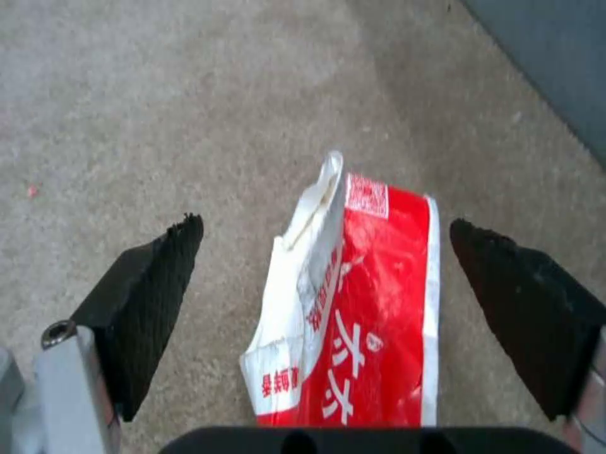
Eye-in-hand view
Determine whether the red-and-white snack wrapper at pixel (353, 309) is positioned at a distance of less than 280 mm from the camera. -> yes
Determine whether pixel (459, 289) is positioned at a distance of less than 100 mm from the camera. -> no
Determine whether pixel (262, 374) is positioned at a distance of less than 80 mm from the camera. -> no
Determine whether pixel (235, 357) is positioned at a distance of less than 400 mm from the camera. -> yes
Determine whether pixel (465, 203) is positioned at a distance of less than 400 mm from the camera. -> yes
